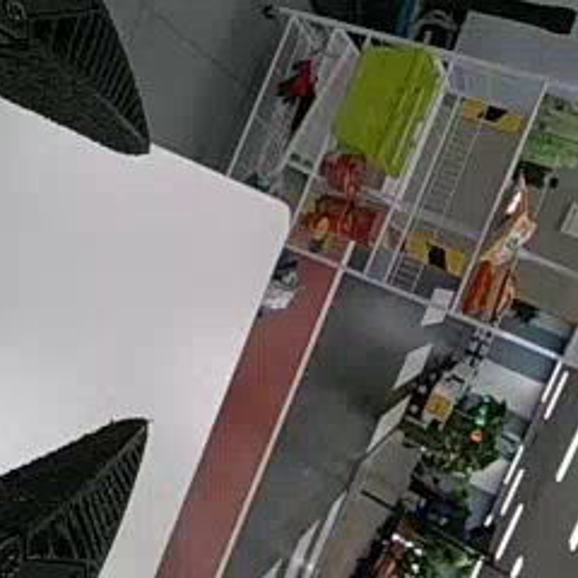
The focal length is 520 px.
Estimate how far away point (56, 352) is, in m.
0.377
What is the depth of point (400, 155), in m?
1.664
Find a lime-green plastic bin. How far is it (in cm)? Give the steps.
Location: (393, 85)
Edges: (365, 155), (407, 49)
Size in the image = sqrt((407 - 365)**2 + (155 - 49)**2) = 114 px
Actual size ~ 32.9 cm
Depth = focal length * actual size / size in the image = 520 * 32.9 / 114 = 150.1 cm
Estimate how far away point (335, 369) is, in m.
4.099
